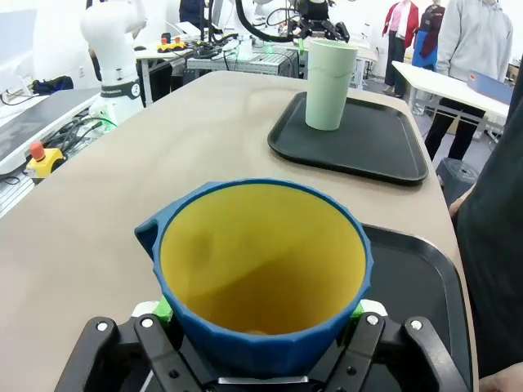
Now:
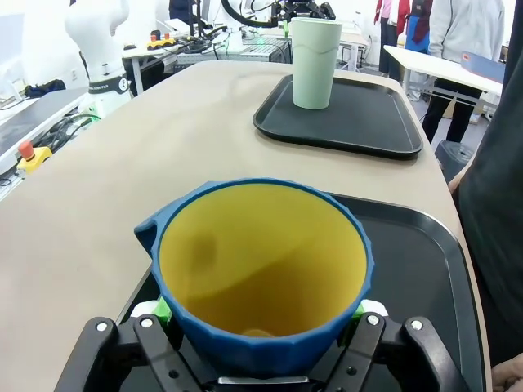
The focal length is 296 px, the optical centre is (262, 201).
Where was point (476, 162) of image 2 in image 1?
[476, 190]
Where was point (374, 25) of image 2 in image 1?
[382, 37]
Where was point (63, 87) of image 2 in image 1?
[71, 84]
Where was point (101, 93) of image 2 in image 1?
[113, 97]
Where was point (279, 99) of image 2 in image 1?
[292, 117]
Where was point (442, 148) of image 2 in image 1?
[444, 165]
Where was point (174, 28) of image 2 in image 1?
[184, 31]
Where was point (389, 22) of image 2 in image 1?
[397, 35]
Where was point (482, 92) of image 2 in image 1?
[486, 112]
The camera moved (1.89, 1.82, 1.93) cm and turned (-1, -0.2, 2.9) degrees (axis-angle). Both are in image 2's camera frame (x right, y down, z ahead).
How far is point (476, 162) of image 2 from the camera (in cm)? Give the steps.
Same point in image 1: (476, 190)
Lens distortion: too large to triangulate
Estimated depth: about 33.6 cm
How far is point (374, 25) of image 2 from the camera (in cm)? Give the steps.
Same point in image 1: (382, 37)
Lens distortion: too large to triangulate
Estimated depth: about 351.8 cm
